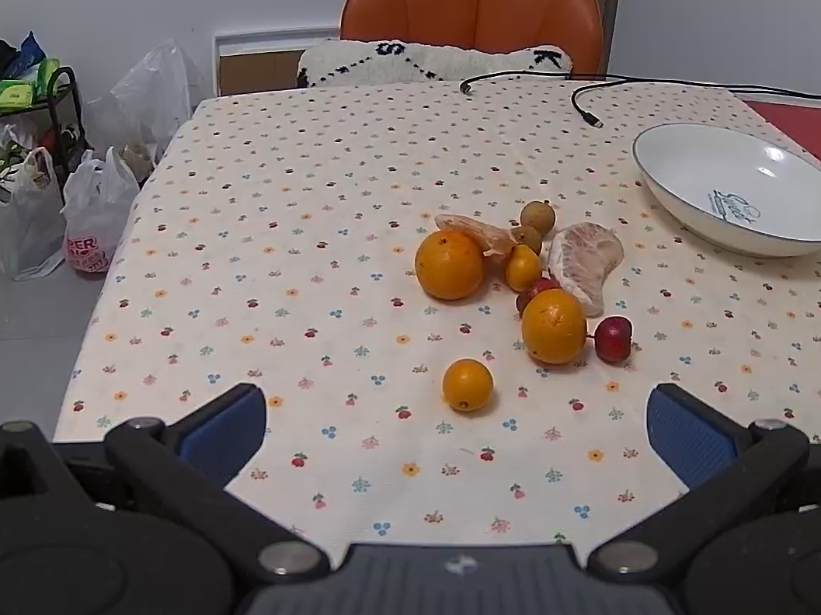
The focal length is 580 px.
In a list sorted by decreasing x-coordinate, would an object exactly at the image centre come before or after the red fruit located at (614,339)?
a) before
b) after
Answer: b
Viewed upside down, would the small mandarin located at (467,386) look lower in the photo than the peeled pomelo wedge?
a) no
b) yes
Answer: a
